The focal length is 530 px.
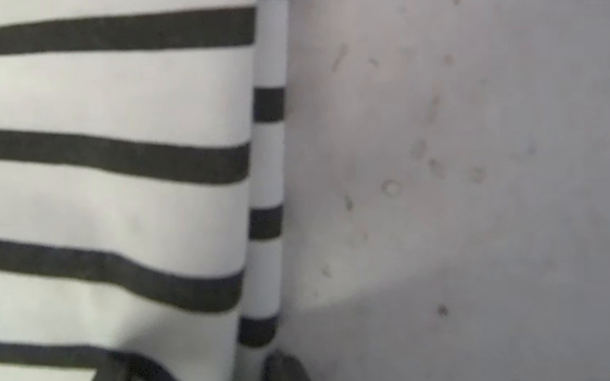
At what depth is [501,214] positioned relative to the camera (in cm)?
8.6

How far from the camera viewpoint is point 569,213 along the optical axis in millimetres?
84

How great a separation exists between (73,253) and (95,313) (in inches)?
0.43

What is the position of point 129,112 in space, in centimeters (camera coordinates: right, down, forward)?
(-2.8, -1.1, 8.0)

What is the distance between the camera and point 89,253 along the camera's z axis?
92 mm

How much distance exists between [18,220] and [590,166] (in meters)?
0.090

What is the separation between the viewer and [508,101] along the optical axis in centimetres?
8.1

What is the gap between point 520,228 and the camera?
0.283 ft

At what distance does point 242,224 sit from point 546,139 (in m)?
0.044

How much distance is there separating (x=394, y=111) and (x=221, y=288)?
0.122 feet

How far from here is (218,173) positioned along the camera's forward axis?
0.081 meters

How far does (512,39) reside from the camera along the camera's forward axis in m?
0.078

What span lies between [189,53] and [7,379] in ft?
0.251

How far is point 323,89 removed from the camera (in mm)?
87

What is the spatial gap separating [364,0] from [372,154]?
0.023m

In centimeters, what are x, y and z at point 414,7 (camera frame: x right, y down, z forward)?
(1.5, -2.5, 8.0)

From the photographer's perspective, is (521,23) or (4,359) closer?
(521,23)

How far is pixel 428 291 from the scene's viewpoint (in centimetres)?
9.3

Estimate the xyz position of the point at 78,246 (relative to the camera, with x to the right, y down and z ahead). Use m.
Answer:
(-0.040, 0.009, 0.092)
